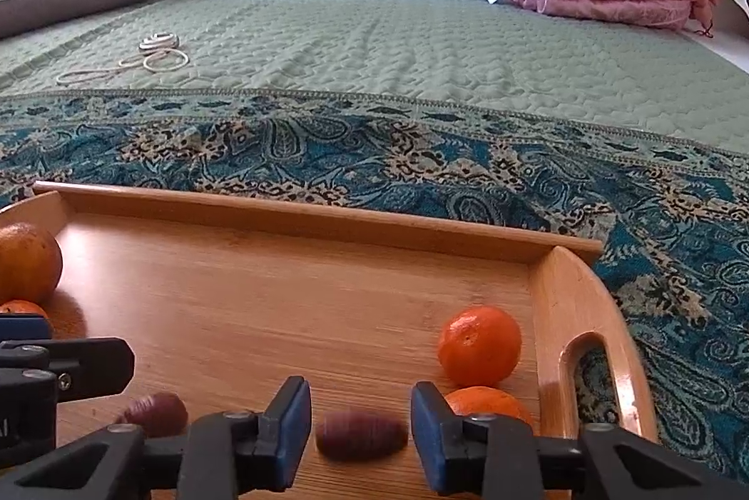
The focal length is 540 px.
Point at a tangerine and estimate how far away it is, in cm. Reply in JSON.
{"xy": [477, 352], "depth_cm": 21.1}
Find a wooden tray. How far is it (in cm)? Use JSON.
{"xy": [227, 297], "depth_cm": 26.8}
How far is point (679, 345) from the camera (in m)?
0.246
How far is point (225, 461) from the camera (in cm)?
7.8
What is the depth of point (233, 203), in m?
0.309
